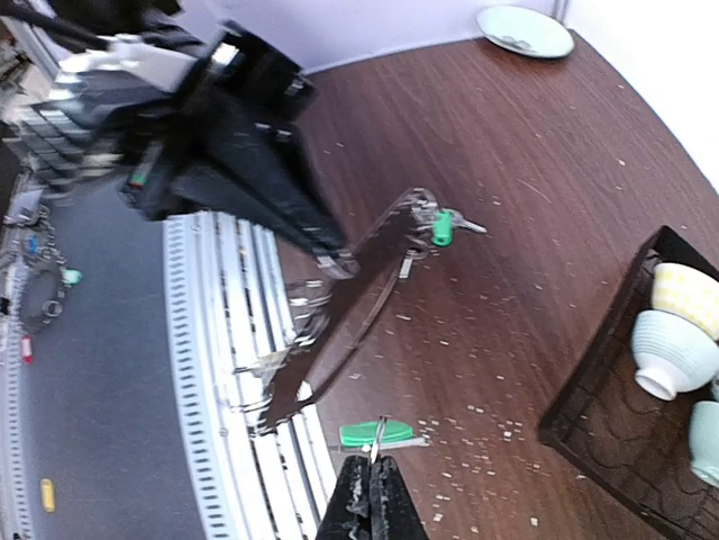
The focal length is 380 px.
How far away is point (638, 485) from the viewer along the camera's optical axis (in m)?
0.292

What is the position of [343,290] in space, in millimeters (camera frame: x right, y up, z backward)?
(-10, -11, -171)

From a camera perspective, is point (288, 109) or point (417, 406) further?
point (417, 406)

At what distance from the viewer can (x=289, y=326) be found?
427 mm

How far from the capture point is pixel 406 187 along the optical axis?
1.608 ft

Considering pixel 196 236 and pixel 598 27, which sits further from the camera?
pixel 598 27

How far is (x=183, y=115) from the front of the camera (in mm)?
142

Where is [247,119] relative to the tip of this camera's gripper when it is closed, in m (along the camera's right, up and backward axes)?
(-0.050, 0.115, -0.053)

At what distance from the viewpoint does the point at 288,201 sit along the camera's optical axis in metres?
0.153

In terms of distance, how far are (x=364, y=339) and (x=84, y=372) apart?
394mm

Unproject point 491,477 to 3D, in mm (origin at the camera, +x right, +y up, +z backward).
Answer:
(130, -215, -335)

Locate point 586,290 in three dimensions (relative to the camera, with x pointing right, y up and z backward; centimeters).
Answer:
(26.7, -2.8, -40.6)

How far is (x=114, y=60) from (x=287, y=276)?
1.213 ft

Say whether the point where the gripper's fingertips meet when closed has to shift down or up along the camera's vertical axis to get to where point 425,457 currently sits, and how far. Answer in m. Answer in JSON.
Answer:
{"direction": "down", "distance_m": 0.138}

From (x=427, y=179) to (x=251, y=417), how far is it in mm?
366

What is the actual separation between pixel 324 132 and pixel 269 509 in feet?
1.655

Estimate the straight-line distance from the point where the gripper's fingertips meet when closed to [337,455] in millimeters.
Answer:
306

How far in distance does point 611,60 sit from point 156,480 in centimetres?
102.7

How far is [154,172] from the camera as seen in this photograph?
14.9 cm

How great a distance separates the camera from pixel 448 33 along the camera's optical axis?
682mm

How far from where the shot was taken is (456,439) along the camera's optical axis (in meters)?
0.357

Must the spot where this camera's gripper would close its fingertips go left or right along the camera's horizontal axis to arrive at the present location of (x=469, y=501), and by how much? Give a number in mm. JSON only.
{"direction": "right", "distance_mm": 104}

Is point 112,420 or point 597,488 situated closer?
point 597,488

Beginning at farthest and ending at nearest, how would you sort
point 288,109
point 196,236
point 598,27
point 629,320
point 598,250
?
1. point 598,27
2. point 196,236
3. point 598,250
4. point 629,320
5. point 288,109

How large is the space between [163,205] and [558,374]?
1.313 ft

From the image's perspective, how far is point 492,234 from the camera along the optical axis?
44.9cm

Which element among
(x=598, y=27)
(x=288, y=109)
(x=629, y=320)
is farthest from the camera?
(x=598, y=27)
